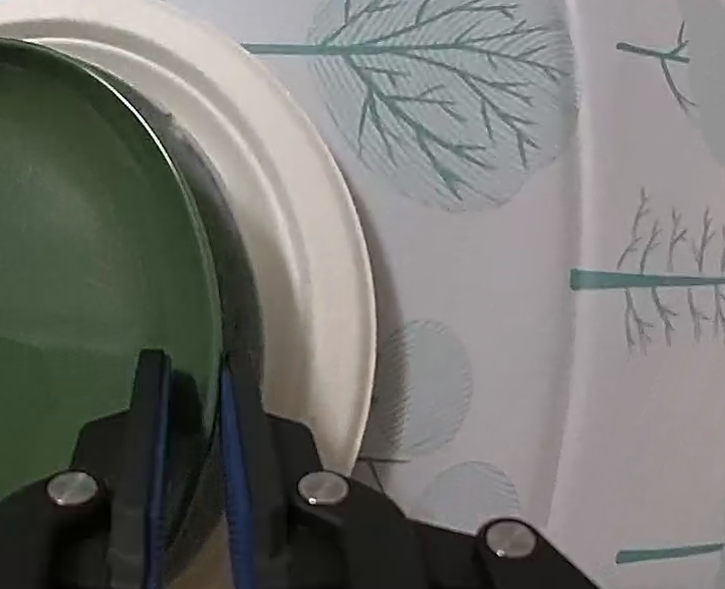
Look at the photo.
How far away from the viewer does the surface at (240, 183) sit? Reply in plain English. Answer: Maybe 6.6 in.
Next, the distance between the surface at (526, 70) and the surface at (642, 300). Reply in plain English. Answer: I get 3.1 in.
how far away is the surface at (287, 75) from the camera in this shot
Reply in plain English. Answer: Maybe 7.2 in.
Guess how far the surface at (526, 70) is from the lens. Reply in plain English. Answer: The depth is 7.2 in.
